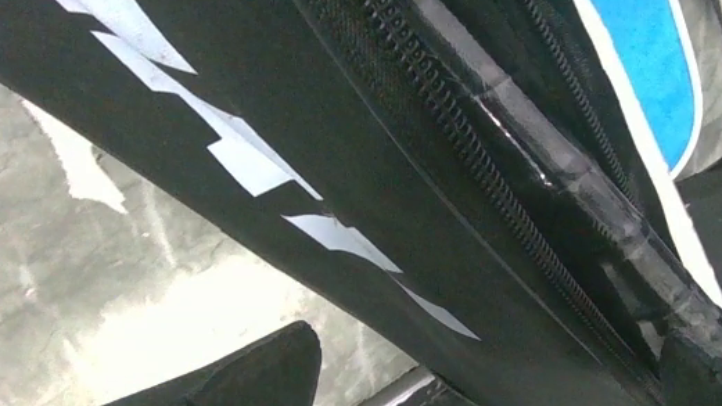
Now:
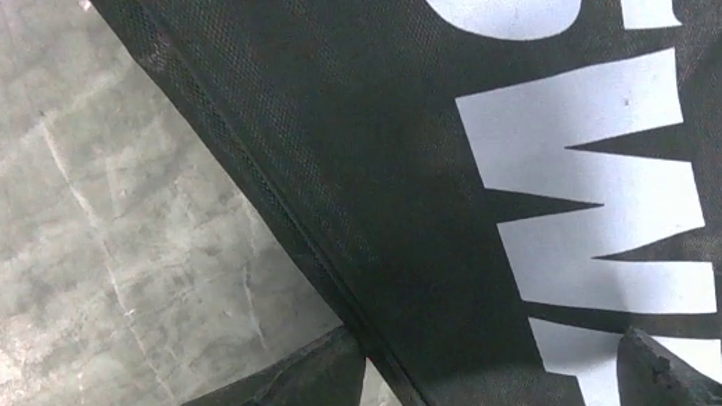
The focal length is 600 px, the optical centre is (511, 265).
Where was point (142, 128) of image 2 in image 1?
out of view
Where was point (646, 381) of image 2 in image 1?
on the gripper
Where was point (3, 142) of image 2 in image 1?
out of view
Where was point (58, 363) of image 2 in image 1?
out of view
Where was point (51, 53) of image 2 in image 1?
out of view
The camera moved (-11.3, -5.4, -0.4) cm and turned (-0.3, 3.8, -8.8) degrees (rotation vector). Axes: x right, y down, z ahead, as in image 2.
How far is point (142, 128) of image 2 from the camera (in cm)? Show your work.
Match in image 1: out of view, so can't triangulate
Depth by eye ≈ 11.4 cm
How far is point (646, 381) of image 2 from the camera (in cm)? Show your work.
Match in image 1: it moves with the camera, so can't triangulate
Depth by eye ≈ 11.3 cm
